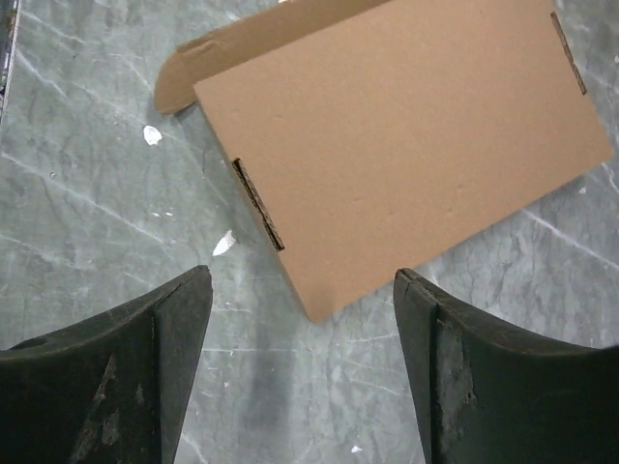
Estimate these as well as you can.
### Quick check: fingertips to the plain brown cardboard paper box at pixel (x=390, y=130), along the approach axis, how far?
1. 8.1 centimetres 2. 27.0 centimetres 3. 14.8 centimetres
1

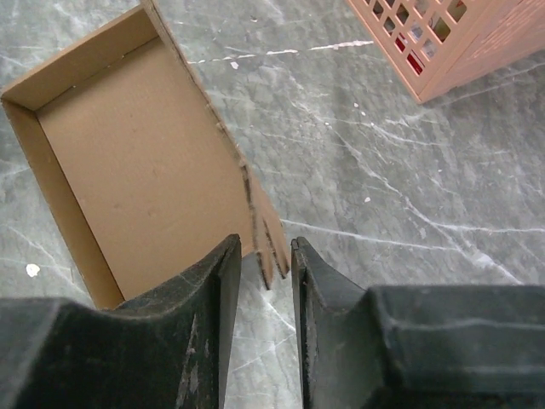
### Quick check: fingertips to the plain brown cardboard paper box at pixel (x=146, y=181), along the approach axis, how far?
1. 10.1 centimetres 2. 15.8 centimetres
1

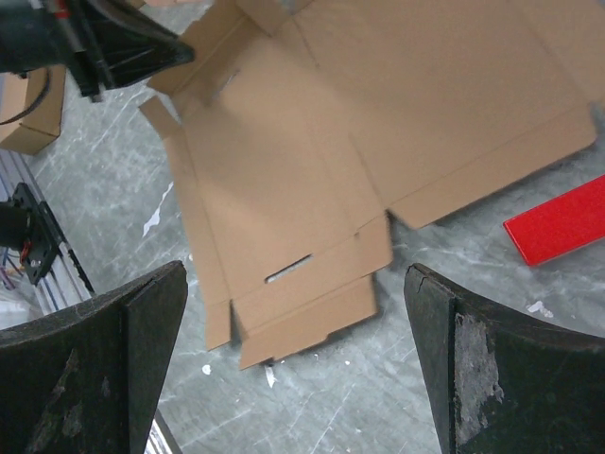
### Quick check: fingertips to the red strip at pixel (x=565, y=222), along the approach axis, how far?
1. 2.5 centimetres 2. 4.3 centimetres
2

